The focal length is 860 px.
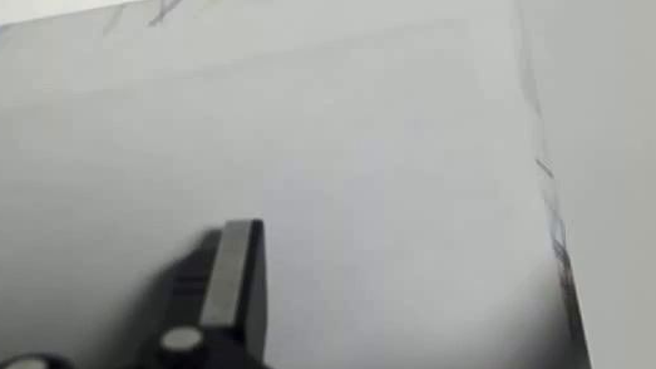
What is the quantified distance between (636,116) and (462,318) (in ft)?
0.37

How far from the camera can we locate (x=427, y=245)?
176 mm

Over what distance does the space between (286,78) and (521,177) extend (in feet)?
0.18

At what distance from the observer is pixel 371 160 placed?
17.1 cm

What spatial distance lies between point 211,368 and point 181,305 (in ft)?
0.07

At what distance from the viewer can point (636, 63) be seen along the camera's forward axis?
25.7cm

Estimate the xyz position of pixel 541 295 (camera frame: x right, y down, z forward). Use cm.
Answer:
(4.6, 2.4, 18.6)

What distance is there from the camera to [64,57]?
150 millimetres

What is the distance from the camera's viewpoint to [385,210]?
0.566 ft

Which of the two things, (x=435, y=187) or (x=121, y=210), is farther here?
(x=435, y=187)

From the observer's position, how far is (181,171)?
0.518 ft

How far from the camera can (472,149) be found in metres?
0.18

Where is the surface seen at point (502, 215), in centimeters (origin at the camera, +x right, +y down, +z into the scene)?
(3.7, 0.6, 18.2)

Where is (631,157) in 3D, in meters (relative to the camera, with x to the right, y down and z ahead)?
(0.091, -0.008, 0.257)

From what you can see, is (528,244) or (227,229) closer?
(227,229)

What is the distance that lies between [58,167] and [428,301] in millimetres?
77

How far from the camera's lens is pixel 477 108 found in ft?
0.59

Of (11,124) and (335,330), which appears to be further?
(335,330)

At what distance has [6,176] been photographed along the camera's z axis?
0.484 feet

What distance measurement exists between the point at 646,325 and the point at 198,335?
0.18 metres

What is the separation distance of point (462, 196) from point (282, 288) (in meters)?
0.04
